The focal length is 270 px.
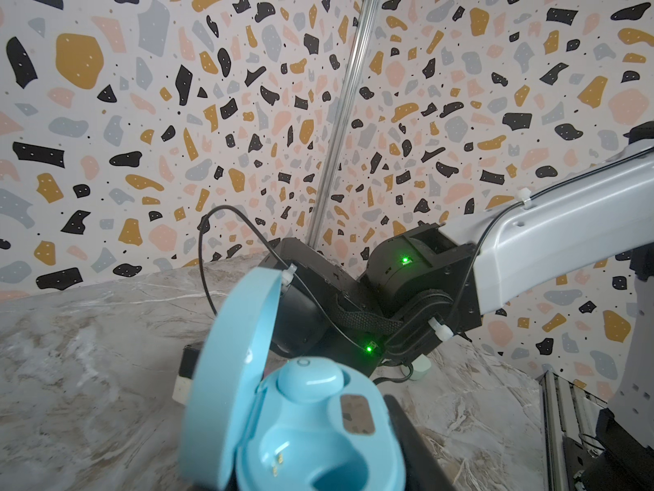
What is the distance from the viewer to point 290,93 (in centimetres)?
69.5

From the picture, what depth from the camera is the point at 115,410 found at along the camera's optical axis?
29.9cm

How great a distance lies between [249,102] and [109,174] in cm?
30.8

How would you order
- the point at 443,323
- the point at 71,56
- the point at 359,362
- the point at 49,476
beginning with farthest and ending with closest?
1. the point at 71,56
2. the point at 49,476
3. the point at 359,362
4. the point at 443,323

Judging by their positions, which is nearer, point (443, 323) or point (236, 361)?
point (236, 361)

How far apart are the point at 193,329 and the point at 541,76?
85.0 centimetres

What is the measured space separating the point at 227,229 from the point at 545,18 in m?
0.825

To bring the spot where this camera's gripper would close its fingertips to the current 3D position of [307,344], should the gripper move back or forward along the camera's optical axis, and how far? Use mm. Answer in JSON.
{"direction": "forward", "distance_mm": 101}

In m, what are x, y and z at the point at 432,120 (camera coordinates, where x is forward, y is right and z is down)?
(0.747, 0.276, -0.306)

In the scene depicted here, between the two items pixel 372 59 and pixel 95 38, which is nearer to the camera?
pixel 95 38

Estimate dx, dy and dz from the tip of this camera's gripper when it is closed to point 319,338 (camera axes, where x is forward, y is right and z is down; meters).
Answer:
(0.103, -0.003, 0.008)

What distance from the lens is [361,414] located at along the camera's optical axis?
67mm

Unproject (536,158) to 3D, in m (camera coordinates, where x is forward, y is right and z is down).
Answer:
(0.637, 0.468, -0.181)

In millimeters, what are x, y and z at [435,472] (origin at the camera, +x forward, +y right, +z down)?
(57, 23, 45)

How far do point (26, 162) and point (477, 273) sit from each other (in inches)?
22.43

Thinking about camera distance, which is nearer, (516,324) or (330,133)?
(516,324)

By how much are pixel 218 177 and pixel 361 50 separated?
0.530 meters

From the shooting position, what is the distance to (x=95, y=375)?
329mm

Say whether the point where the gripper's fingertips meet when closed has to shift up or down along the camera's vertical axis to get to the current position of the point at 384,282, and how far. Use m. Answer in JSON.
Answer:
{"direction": "up", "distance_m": 0.029}

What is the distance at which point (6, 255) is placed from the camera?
0.392m

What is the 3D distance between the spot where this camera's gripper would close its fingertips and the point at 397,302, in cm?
11.4

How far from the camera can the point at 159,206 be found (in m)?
0.543

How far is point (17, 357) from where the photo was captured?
32.0 cm

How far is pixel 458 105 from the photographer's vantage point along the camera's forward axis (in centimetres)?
71.1

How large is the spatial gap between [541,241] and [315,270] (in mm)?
157

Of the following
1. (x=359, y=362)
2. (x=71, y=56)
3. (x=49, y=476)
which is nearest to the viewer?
(x=359, y=362)

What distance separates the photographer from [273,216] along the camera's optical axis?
813 millimetres
